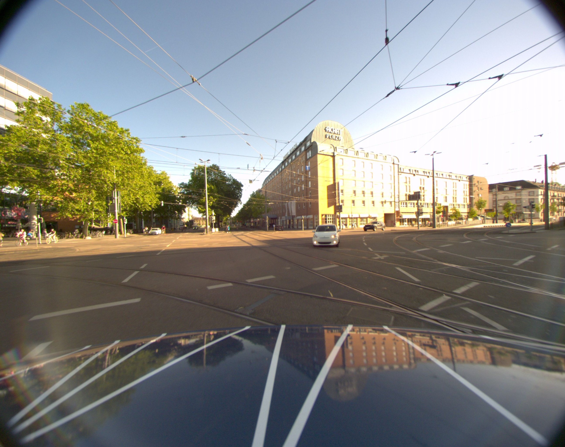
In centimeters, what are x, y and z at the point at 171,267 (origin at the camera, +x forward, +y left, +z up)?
(828, 470, -173)

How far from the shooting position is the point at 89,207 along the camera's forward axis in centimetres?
3013

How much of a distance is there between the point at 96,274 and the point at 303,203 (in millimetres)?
53996

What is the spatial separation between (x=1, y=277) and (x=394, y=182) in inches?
2884

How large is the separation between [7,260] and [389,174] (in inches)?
2861

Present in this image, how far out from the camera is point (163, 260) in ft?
33.1

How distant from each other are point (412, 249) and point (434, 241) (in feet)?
22.9

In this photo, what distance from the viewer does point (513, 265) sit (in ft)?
22.6

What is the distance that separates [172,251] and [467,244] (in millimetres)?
20201

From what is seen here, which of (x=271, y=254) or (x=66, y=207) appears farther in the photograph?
(x=66, y=207)

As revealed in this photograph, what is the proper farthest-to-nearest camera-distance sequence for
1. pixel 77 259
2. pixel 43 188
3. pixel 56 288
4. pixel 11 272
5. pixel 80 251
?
pixel 43 188
pixel 80 251
pixel 77 259
pixel 11 272
pixel 56 288

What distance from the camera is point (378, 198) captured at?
2348 inches

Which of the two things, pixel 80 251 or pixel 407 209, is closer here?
pixel 80 251

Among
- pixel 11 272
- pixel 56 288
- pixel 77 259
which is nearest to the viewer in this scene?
pixel 56 288

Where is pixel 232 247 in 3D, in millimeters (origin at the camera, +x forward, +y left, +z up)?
(15067, 3875, -1629)

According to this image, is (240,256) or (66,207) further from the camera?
(66,207)

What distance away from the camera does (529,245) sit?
12.9m

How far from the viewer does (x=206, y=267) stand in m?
8.13

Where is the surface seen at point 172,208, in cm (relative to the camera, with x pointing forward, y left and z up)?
(6532, 3670, 567)

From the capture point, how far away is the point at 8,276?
7326 millimetres

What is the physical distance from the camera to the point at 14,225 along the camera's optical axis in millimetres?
47450

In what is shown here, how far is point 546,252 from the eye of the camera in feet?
32.4

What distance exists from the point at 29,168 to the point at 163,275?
106ft
